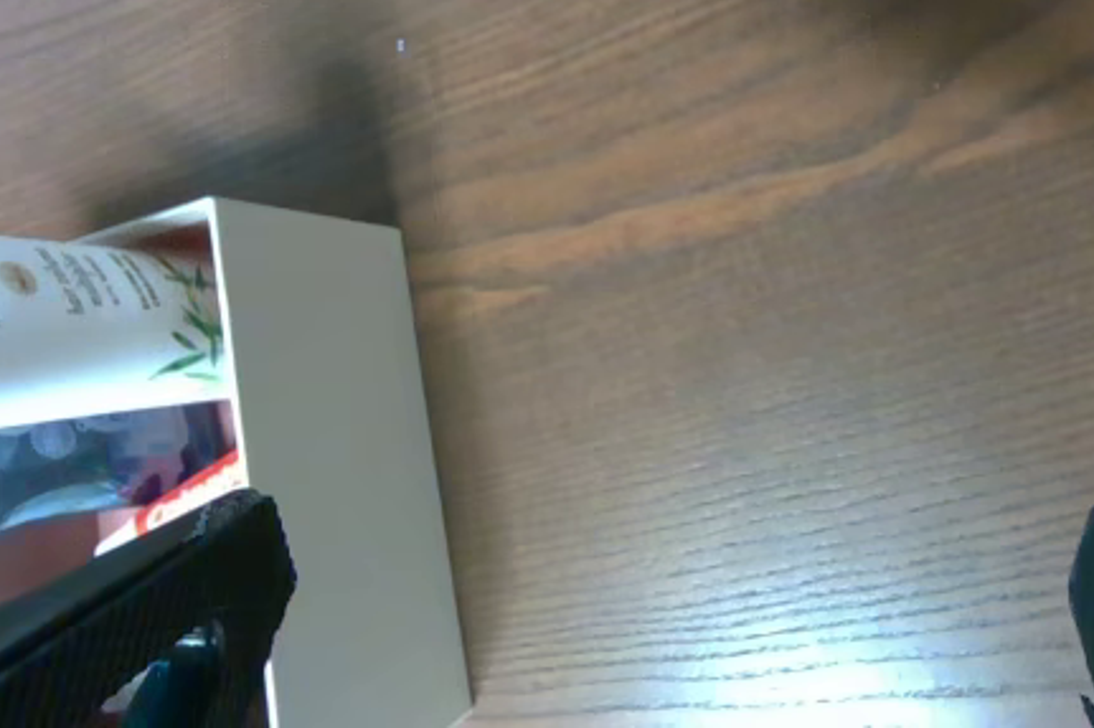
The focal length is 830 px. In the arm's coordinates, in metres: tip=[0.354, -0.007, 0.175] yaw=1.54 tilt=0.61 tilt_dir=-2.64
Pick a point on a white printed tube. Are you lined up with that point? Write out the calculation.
White printed tube: pixel (29, 331)
Spot straight below the gripper: (859, 424)
Offset right in the image: about -0.198 m
Offset up in the image: about 0.028 m
Image right, in the arm's axes = (cos(yaw), sin(yaw)) = (cos(1.54), sin(1.54)) = (0.031, 1.000)
Image up, in the arm's axes = (-sin(yaw), cos(yaw)) = (-1.000, 0.031)
Move = offset right * image right + offset up * image up = -0.198 * (0.031, 1.000) + 0.028 * (-1.000, 0.031) = (-0.034, -0.197) m
Goal = tip + move = (0.354, -0.007) + (-0.034, -0.197) = (0.320, -0.204) m
Length of the move = sqrt((-0.034)^2 + (-0.197)^2) = 0.200 m
Lined up (within 0.02 m)? 0.200 >= 0.02, so no
